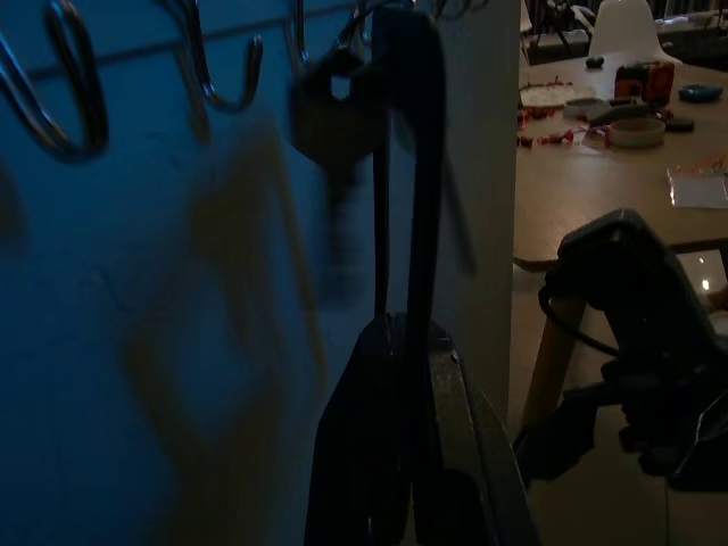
- If I'm looking through this camera, how far away is pixel <43, 247>?
- Close to 0.082 meters.
- How far is pixel <212, 286> to pixel <30, 353>?
- My estimate is 0.045 meters.
- For this photo, is pixel <693, 92> or pixel <84, 299> closer to the camera?
- Pixel <84, 299> is in front.
- Estimate depth: pixel <30, 353>.
- Around 0.084 meters.
